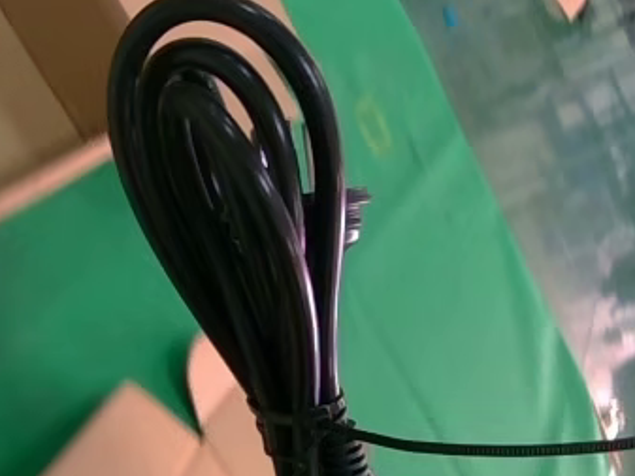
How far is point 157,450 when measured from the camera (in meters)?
0.305

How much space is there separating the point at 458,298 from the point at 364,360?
0.512 feet

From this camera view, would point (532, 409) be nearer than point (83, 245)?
No

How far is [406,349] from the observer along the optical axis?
0.508 meters

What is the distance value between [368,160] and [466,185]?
6.25 inches

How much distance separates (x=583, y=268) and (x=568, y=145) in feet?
2.303

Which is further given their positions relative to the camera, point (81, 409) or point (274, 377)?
point (81, 409)

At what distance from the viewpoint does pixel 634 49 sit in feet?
19.379

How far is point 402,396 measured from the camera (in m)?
0.486

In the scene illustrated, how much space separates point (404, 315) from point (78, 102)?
279mm

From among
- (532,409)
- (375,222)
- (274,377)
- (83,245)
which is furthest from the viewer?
(532,409)

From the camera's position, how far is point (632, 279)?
160.76 inches

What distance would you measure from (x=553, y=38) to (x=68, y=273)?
4221mm

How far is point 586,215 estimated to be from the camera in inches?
147.53

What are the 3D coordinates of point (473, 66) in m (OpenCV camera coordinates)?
(0.643, -0.706, 3.064)

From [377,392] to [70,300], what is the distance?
226 mm

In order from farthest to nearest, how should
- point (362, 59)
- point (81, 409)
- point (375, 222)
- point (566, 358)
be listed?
point (566, 358) > point (362, 59) > point (375, 222) > point (81, 409)

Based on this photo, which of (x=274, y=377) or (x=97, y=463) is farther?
(x=97, y=463)

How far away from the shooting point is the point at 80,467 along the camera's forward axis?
0.261 meters

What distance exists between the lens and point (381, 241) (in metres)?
0.521

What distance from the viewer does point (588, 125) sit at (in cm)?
422.2

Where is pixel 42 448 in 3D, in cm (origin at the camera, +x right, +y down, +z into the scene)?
(-10.3, 7.9, 27.3)

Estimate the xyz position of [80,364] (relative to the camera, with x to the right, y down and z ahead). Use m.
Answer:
(-0.097, 0.052, 0.298)
